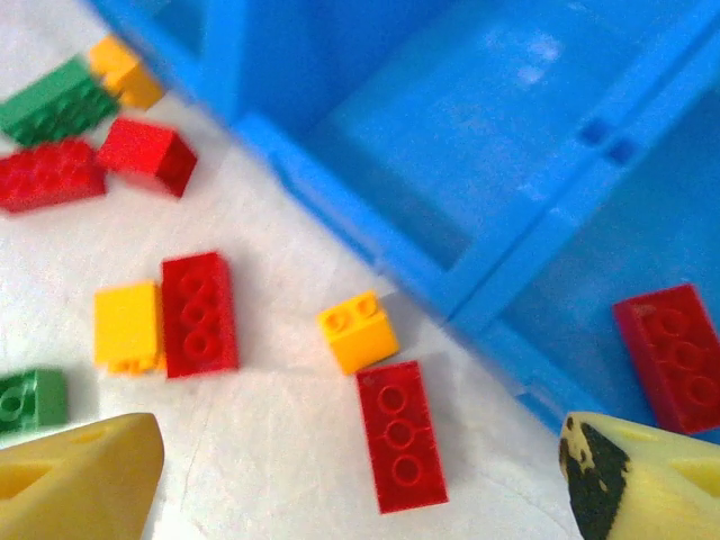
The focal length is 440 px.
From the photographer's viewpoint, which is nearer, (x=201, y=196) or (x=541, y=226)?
(x=541, y=226)

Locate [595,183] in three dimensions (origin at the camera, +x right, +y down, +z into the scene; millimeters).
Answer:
(75, -27, 136)

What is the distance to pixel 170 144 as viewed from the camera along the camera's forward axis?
0.807 ft

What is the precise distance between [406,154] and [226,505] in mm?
216

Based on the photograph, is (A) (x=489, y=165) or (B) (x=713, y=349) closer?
(B) (x=713, y=349)

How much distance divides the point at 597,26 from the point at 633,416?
0.237 metres

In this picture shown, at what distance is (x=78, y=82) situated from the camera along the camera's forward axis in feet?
0.859

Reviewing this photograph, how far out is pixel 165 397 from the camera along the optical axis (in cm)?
23.8

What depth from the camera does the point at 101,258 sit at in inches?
10.38

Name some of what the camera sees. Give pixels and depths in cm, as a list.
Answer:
- small yellow brick (358,332): 21.4 cm
- red brick (403,438): 20.5 cm

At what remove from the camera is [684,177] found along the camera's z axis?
0.248m

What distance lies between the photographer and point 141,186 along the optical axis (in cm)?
26.4

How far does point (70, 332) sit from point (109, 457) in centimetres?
21.5

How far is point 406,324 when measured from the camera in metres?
0.240

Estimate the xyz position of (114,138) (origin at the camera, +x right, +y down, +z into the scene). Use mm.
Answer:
(-136, -75, 248)

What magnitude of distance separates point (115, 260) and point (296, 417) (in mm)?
144

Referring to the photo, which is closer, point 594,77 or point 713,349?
point 713,349

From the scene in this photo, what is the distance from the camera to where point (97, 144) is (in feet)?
0.931
